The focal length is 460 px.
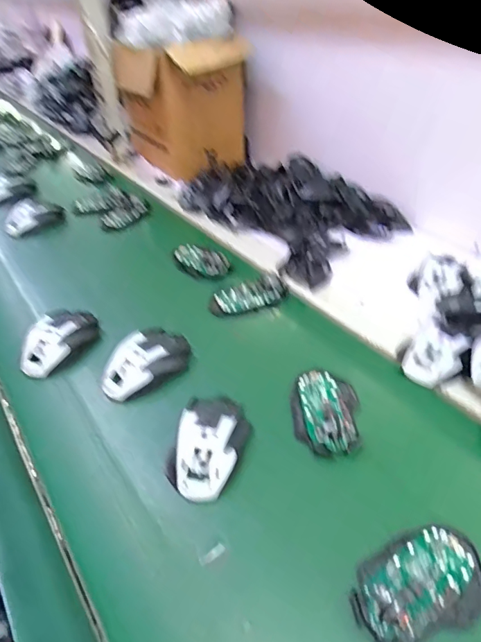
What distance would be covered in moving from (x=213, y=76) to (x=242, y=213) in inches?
12.13

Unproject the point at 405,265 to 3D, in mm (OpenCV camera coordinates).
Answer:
(262, -88, 730)

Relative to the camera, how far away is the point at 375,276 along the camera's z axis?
71.1 cm

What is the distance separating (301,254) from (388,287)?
5.59 inches

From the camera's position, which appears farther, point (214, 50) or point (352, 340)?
point (214, 50)

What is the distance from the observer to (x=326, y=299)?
0.673 meters

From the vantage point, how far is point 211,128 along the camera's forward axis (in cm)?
100.2

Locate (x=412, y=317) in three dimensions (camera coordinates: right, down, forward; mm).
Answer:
(236, -5, 632)

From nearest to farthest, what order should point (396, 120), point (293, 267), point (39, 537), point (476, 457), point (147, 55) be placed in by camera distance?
point (39, 537)
point (476, 457)
point (293, 267)
point (396, 120)
point (147, 55)

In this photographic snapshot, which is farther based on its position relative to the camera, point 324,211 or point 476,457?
point 324,211

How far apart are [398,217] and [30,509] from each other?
72.9cm

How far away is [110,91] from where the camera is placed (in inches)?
42.24

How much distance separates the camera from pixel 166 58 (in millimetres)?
885

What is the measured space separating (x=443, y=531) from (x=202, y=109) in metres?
0.889

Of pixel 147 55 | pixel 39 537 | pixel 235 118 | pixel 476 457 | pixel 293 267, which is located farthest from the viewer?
pixel 235 118

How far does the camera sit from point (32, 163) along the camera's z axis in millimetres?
1187

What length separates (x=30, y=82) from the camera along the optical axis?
179.7 centimetres

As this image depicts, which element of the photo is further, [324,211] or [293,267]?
[324,211]

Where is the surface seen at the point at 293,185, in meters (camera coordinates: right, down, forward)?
(0.102, -0.260, 0.887)

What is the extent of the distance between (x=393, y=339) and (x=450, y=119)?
15.49 inches

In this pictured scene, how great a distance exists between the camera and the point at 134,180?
41.57 inches

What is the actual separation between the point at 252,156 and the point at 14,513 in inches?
35.39

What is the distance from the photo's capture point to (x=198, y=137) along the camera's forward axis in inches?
39.36
